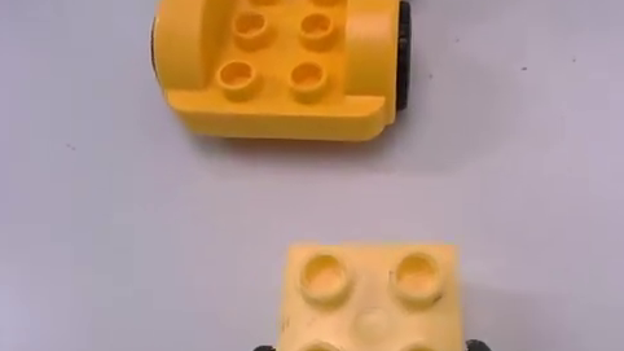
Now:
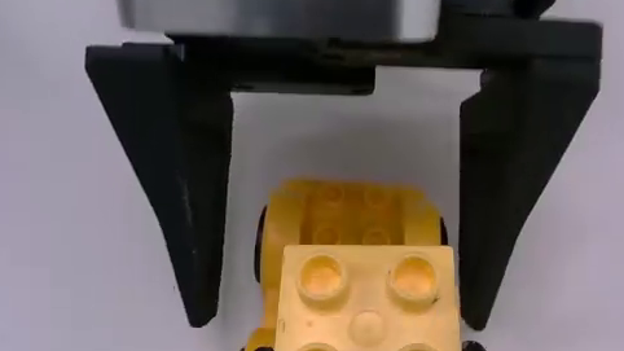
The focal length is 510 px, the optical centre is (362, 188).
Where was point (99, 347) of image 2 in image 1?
[48, 52]
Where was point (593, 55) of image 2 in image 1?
moved
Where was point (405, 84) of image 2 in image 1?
out of view
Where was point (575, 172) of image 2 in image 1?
out of view
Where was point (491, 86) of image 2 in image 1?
out of view
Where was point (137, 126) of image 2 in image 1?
out of view
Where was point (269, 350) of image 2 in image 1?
on the gripper
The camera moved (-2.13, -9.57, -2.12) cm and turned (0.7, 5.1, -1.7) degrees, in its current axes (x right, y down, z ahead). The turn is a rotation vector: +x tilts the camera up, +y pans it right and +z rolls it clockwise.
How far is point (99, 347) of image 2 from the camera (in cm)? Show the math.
Match in image 1: (48, 52)
Lens distortion: small
With the camera's turn undone = (48, 52) rotated by (-0.7, -5.1, 1.7) degrees = (-13, 40)
Disparity in y = 40 - 347 = -307 px
Pixels from centre = 40 - 188 = -148 px
Depth = (focal length · move down - pixels from centre · move ahead) / disparity = (510 · (-9.57) - (-148) · (-2.12)) / (-307) = (-4880.7 - 313.76) / (-307) = -5194.46 / (-307) = 16.9 cm
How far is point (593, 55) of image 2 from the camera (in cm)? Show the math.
Match in image 1: it moved, so can't triangulate
Depth by eye ≈ 12.0 cm
